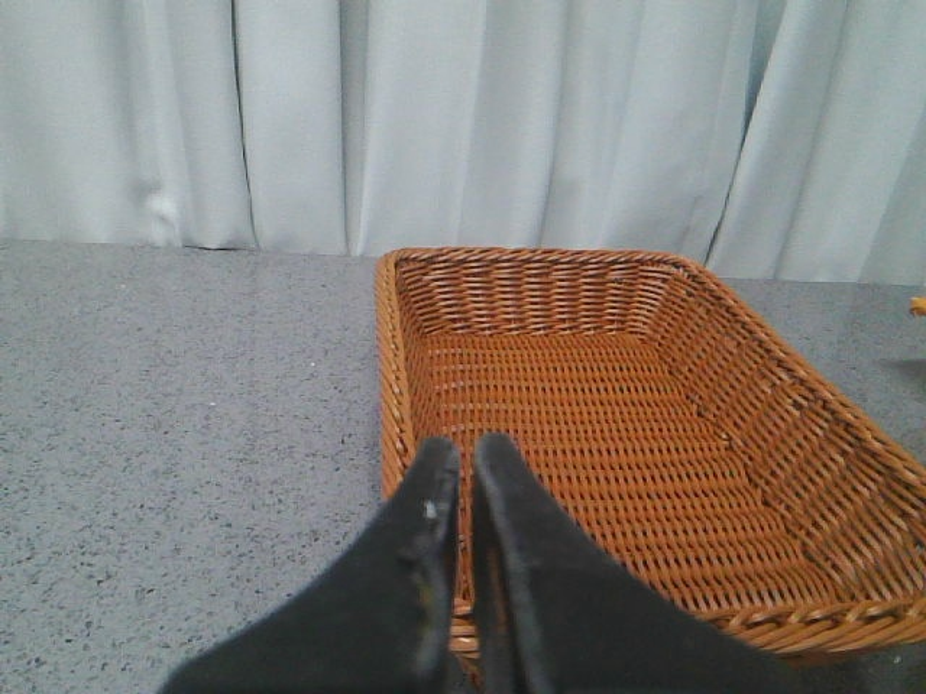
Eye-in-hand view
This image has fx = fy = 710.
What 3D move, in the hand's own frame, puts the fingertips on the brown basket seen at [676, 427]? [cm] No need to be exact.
Right by 13 centimetres, down by 14 centimetres, forward by 29 centimetres.
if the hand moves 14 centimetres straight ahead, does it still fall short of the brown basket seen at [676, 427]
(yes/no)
Yes.
